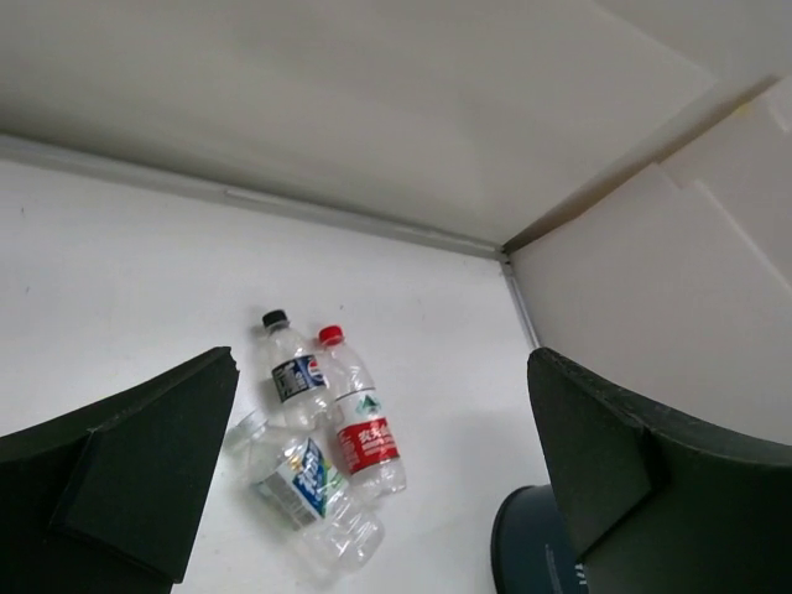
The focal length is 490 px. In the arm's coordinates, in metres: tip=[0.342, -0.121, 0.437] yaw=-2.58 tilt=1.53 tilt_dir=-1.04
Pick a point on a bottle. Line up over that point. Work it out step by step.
Bottle: pixel (359, 420)
Where the gripper would land: (120, 549)
Offset right in the image ≈ 0.207 m
Offset up in the image ≈ 0.153 m
Image right, in the arm's axes = (cos(yaw), sin(yaw)) = (cos(-2.58), sin(-2.58)) = (-0.846, -0.533)
Image up, in the arm's axes = (-sin(yaw), cos(yaw)) = (0.533, -0.846)
Move = offset right * image right + offset up * image up = 0.207 * (-0.846, -0.533) + 0.153 * (0.533, -0.846) = (-0.094, -0.240) m
New position = tip + move = (0.342, -0.121) + (-0.094, -0.240) = (0.248, -0.361) m
Distance to move = sqrt((-0.094)^2 + (-0.240)^2) = 0.258 m
Lined up already (within 0.02 m)? 0.258 >= 0.02, so no
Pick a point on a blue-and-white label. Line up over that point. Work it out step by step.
Blue-and-white label: pixel (295, 376)
Where the gripper would land: (120, 549)
Offset right in the image ≈ 0.119 m
Offset up in the image ≈ 0.184 m
Image right, in the arm's axes = (cos(yaw), sin(yaw)) = (cos(-2.58), sin(-2.58)) = (-0.846, -0.533)
Image up, in the arm's axes = (-sin(yaw), cos(yaw)) = (0.533, -0.846)
Move = offset right * image right + offset up * image up = 0.119 * (-0.846, -0.533) + 0.184 * (0.533, -0.846) = (-0.003, -0.219) m
New position = tip + move = (0.342, -0.121) + (-0.003, -0.219) = (0.339, -0.340) m
Distance to move = sqrt((-0.003)^2 + (-0.219)^2) = 0.219 m
Lined up already (within 0.02 m)? 0.219 >= 0.02, so no
